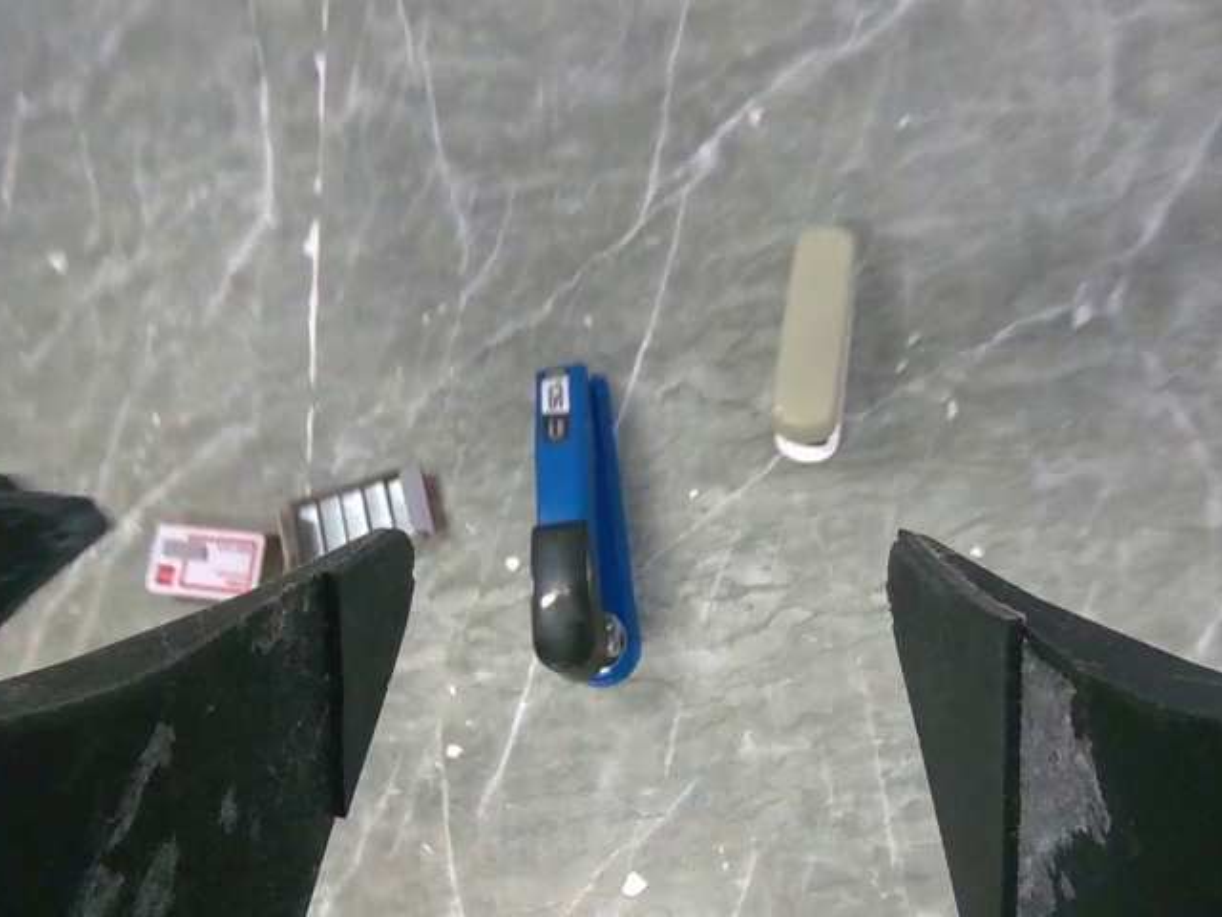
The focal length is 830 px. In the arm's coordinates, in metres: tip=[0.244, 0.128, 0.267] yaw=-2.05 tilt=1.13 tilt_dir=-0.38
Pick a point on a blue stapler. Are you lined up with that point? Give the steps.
Blue stapler: pixel (583, 593)
Where the gripper would land if lowered vertically: (778, 624)
Error right in the image ~ -0.075 m
Error up in the image ~ 0.010 m
Image right, in the arm's axes = (cos(yaw), sin(yaw)) = (cos(-2.05), sin(-2.05)) = (-0.461, -0.887)
Image up, in the arm's axes = (-sin(yaw), cos(yaw)) = (0.887, -0.461)
Move = error right * image right + error up * image up = -0.075 * (-0.461, -0.887) + 0.010 * (0.887, -0.461) = (0.043, 0.062) m
Target = tip + move = (0.244, 0.128) + (0.043, 0.062) = (0.287, 0.190) m
Distance to move = sqrt(0.043**2 + 0.062**2) = 0.075 m
Lined up (within 0.02 m)? 0.075 >= 0.02, so no
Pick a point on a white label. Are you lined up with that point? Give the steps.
White label: pixel (207, 562)
Where the gripper would land if lowered vertically: (778, 624)
Error right in the image ~ -0.297 m
Error up in the image ~ 0.033 m
Image right, in the arm's axes = (cos(yaw), sin(yaw)) = (cos(-2.05), sin(-2.05)) = (-0.461, -0.887)
Image up, in the arm's axes = (-sin(yaw), cos(yaw)) = (0.887, -0.461)
Move = error right * image right + error up * image up = -0.297 * (-0.461, -0.887) + 0.033 * (0.887, -0.461) = (0.166, 0.248) m
Target = tip + move = (0.244, 0.128) + (0.166, 0.248) = (0.410, 0.376) m
Distance to move = sqrt(0.166**2 + 0.248**2) = 0.298 m
Lined up (within 0.02 m)? 0.298 >= 0.02, so no
